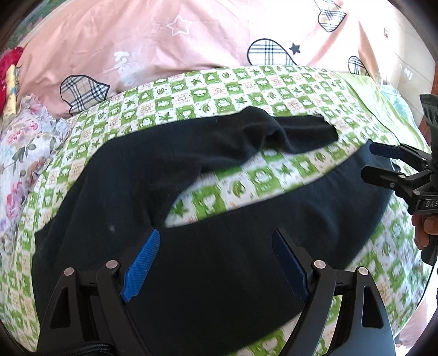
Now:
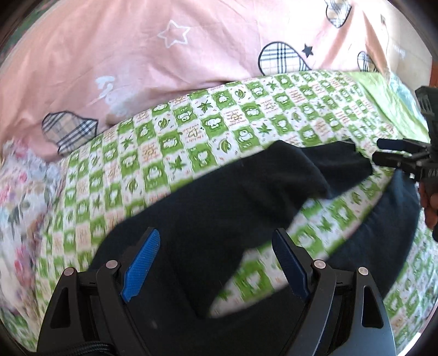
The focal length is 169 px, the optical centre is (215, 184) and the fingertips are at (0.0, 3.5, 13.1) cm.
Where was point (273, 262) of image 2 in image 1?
[229, 189]
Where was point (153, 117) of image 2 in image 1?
[154, 86]
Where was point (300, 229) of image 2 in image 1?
[259, 168]
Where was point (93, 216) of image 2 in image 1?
[90, 153]
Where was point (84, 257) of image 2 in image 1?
[73, 184]
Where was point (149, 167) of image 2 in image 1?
[143, 118]
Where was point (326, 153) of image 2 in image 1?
[294, 121]
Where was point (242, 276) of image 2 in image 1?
[199, 197]
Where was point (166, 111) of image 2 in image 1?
[165, 83]
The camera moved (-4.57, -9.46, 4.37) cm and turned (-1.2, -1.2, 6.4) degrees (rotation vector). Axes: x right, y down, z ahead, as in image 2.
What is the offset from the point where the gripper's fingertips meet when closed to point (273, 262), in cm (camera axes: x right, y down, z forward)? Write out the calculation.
In image 1: (229, 189)
Lens distortion: too large to triangulate
Estimated depth ≈ 17.8 cm
Right of the camera ≈ 6.9 cm
Down from the camera ≈ 9.3 cm
From the fingertips = (right, down, depth) - fingertips = (6.9, 9.3, 17.8) - (0.0, 3.5, 13.1) = (6.9, 5.8, 4.7) cm
Would the fingertips close on that exact spot? no
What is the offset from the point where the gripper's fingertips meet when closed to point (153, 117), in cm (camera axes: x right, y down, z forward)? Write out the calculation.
In image 1: (154, 86)
Lens distortion: too large to triangulate
Estimated depth ≈ 29.5 cm
Right of the camera ≈ -12.0 cm
Down from the camera ≈ -13.0 cm
From the fingertips = (right, down, depth) - fingertips = (-12.0, -13.0, 29.5) - (0.0, 3.5, 13.1) = (-12.0, -16.5, 16.4) cm
Would the fingertips close on that exact spot? no
